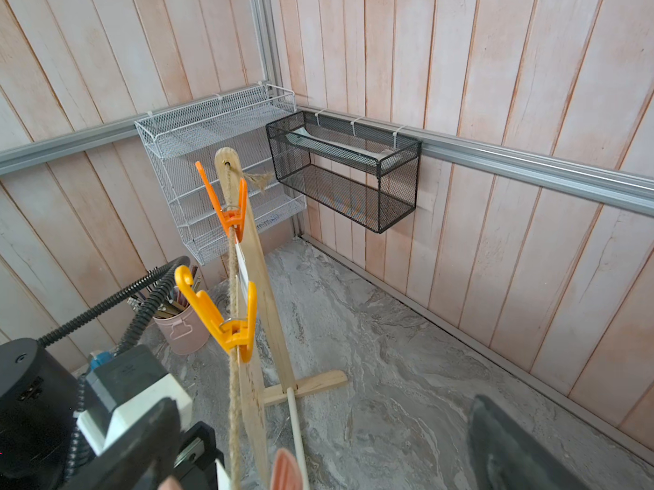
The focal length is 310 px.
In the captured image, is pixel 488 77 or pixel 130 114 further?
pixel 130 114

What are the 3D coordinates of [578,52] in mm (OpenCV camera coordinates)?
(308, -221, 379)

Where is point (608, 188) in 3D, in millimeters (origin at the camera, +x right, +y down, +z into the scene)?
(360, -68, 400)

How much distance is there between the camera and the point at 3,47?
0.487m

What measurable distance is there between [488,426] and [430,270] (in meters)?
0.642

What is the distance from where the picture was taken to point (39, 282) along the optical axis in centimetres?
62.6

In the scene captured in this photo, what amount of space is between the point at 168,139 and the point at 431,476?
2.266 ft

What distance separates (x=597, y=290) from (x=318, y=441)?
0.499 meters

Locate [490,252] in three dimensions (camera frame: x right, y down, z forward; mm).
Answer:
(299, 11, 575)

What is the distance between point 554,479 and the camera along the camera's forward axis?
64 mm

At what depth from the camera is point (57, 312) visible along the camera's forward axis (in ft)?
2.187

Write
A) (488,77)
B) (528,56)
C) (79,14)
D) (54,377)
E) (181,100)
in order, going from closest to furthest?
(54,377), (528,56), (488,77), (79,14), (181,100)

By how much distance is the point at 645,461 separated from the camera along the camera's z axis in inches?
19.12

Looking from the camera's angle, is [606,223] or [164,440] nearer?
[164,440]

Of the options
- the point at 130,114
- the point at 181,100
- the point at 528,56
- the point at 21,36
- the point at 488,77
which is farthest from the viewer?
the point at 181,100

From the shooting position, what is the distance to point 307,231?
1022 mm

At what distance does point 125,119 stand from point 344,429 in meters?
0.699

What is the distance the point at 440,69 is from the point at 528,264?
338mm

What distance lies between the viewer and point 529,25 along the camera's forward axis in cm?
40.2

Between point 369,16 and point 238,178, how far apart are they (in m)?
0.409

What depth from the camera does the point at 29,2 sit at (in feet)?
1.600

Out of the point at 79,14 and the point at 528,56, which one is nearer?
the point at 528,56

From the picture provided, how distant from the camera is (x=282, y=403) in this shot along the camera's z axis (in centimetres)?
61.2
